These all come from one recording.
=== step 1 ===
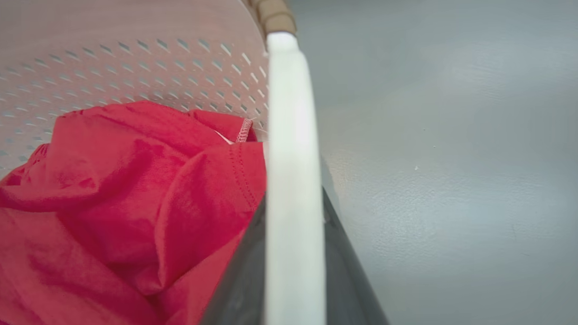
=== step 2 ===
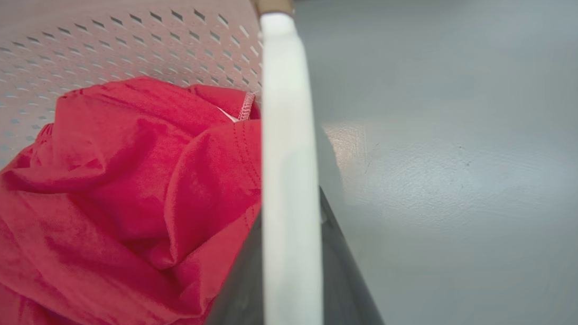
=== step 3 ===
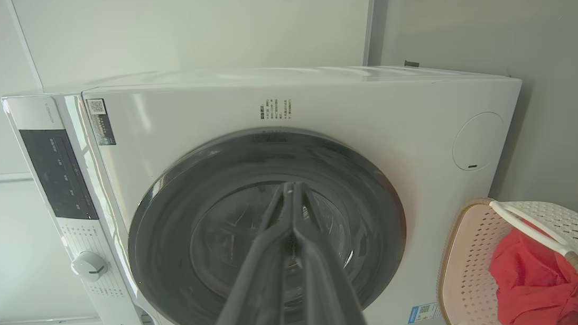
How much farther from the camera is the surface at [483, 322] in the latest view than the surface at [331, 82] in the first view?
23 cm.
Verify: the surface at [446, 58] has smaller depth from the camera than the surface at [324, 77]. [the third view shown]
No.
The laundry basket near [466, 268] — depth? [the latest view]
46 cm.
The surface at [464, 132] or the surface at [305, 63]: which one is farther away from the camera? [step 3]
The surface at [305, 63].
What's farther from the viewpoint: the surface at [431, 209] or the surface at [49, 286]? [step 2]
The surface at [431, 209].
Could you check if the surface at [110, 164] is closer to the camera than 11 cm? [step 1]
No.
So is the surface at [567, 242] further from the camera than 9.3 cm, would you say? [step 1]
Yes.
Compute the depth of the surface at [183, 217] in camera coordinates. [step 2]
15 cm.
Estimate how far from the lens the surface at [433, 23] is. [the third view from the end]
22 cm.
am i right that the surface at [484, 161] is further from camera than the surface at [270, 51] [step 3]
No.
